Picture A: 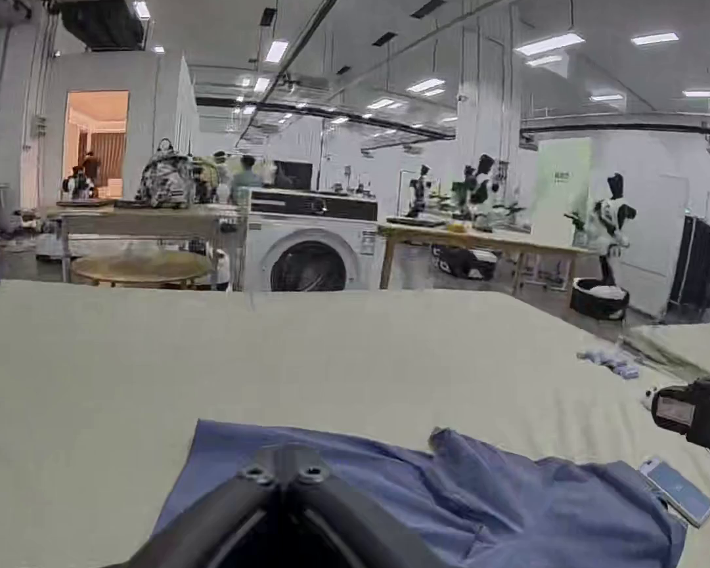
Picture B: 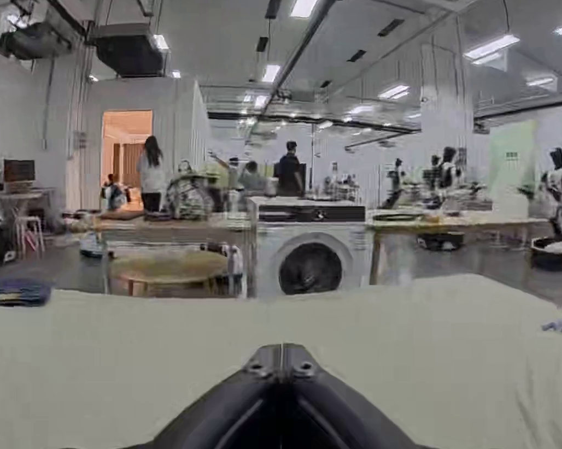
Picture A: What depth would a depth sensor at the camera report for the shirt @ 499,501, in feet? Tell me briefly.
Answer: 1.2 feet from the camera.
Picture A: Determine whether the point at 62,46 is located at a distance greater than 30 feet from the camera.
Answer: nope
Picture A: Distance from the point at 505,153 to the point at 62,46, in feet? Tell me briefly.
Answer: roughly 27.2 feet
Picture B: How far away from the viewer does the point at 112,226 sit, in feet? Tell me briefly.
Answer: Around 4.7 feet.
